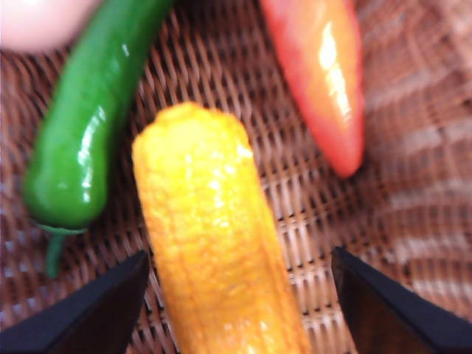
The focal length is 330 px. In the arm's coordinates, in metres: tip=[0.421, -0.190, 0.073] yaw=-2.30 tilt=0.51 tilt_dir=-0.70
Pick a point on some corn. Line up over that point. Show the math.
Corn: pixel (217, 243)
Spot straight below the gripper: (244, 257)
Gap right in the image ≈ -0.008 m
Gap up in the image ≈ 0.006 m
Image right, in the arm's axes = (cos(yaw), sin(yaw)) = (cos(-2.30), sin(-2.30)) = (-0.666, -0.746)
Image up, in the arm's axes = (-sin(yaw), cos(yaw)) = (0.746, -0.666)
Move = gap right * image right + gap up * image up = -0.008 * (-0.666, -0.746) + 0.006 * (0.746, -0.666) = (0.010, 0.002) m
New position = tip + move = (0.421, -0.190) + (0.010, 0.002) = (0.431, -0.188) m
Distance to move = sqrt(0.010^2 + 0.002^2) = 0.010 m
Already lined up (within 0.02 m)? 0.010 < 0.02, so yes
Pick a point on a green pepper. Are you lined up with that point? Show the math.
Green pepper: pixel (88, 133)
Spot straight below the gripper: (244, 257)
Gap right in the image ≈ -0.060 m
Gap up in the image ≈ 0.047 m
Image right, in the arm's axes = (cos(yaw), sin(yaw)) = (cos(-2.30), sin(-2.30)) = (-0.666, -0.746)
Image up, in the arm's axes = (-sin(yaw), cos(yaw)) = (0.746, -0.666)
Move = gap right * image right + gap up * image up = -0.060 * (-0.666, -0.746) + 0.047 * (0.746, -0.666) = (0.075, 0.013) m
New position = tip + move = (0.421, -0.190) + (0.075, 0.013) = (0.496, -0.177) m
Distance to move = sqrt(0.075^2 + 0.013^2) = 0.076 m
Lined up (within 0.02 m)? 0.076 >= 0.02, so no
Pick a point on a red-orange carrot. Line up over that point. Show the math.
Red-orange carrot: pixel (321, 74)
Spot straight below the gripper: (244, 257)
Gap right in the image ≈ 0.032 m
Gap up in the image ≈ 0.071 m
Image right, in the arm's axes = (cos(yaw), sin(yaw)) = (cos(-2.30), sin(-2.30)) = (-0.666, -0.746)
Image up, in the arm's axes = (-sin(yaw), cos(yaw)) = (0.746, -0.666)
Move = gap right * image right + gap up * image up = 0.032 * (-0.666, -0.746) + 0.071 * (0.746, -0.666) = (0.032, -0.071) m
New position = tip + move = (0.421, -0.190) + (0.032, -0.071) = (0.453, -0.261) m
Distance to move = sqrt(0.032^2 + (-0.071)^2) = 0.078 m
Already lined up (within 0.02 m)? 0.078 >= 0.02, so no
